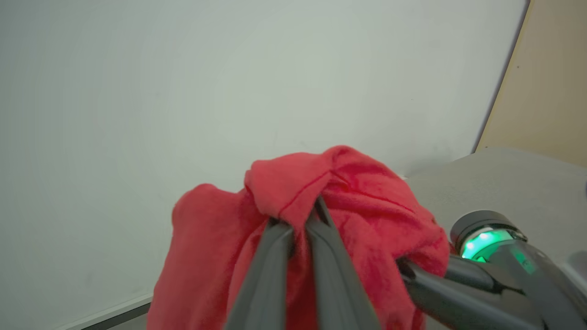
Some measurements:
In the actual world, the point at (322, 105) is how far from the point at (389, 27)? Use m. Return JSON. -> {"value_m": 0.338}
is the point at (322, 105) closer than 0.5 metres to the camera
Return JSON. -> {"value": false}
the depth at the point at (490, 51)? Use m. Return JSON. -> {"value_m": 1.092}
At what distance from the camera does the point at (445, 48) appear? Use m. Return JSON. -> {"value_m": 0.892}
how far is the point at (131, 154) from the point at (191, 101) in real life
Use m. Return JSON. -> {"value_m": 0.175}
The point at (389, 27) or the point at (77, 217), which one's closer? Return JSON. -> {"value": "point at (77, 217)"}
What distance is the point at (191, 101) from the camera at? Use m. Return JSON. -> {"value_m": 0.500}
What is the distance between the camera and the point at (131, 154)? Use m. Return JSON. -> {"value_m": 0.477}
